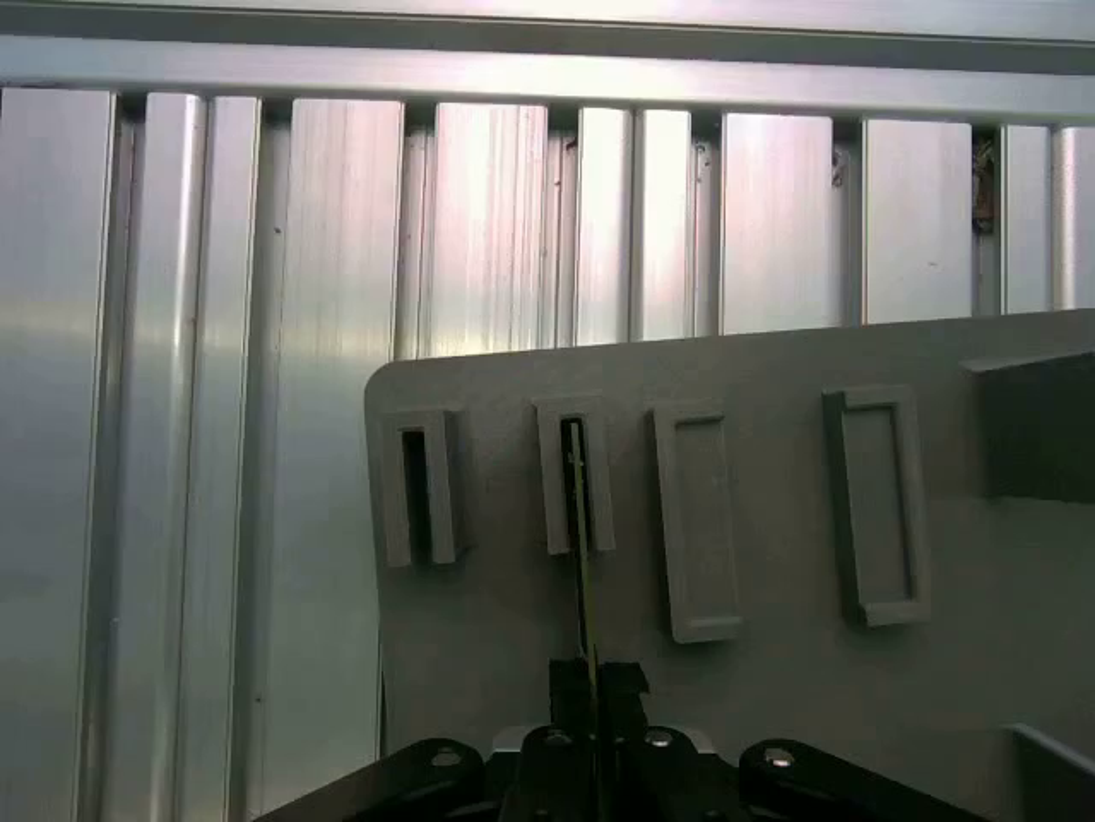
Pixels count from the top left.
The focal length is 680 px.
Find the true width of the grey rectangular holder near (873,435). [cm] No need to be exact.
Around 2 centimeters.
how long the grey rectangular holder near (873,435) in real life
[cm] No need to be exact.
Around 6 centimeters.
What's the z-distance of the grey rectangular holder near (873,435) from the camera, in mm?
Around 170 millimeters.
